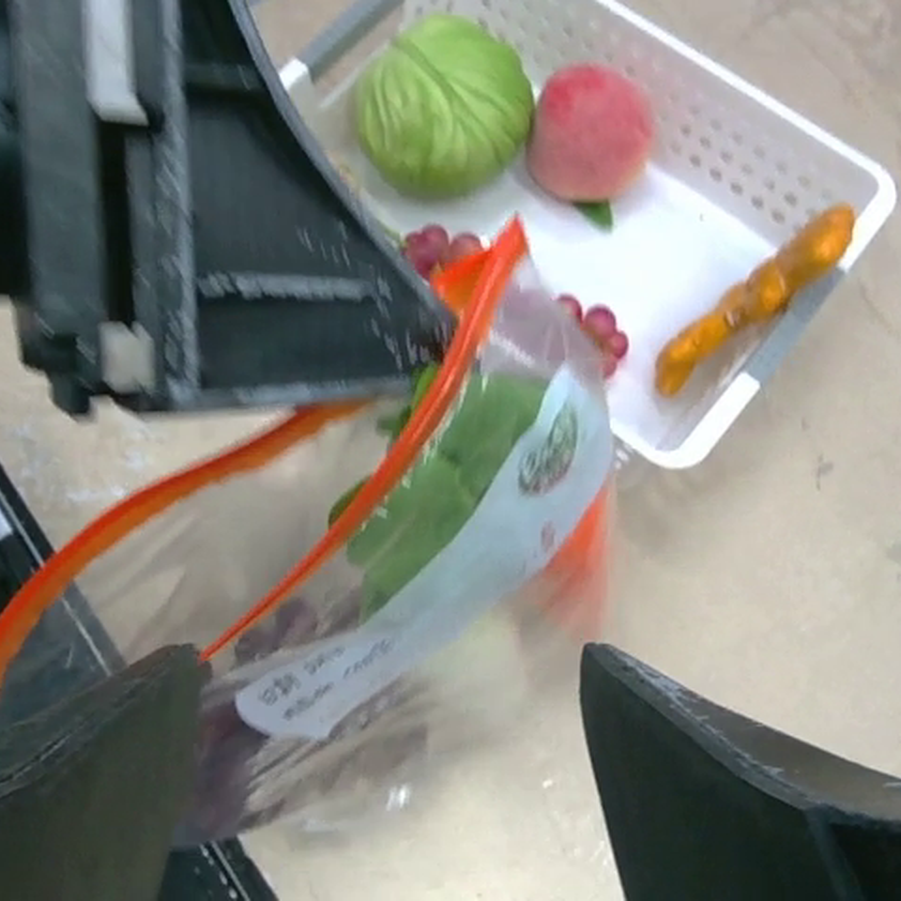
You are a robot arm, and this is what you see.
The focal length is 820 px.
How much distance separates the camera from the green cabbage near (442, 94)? 17.1 inches
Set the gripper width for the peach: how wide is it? 2.7 inches
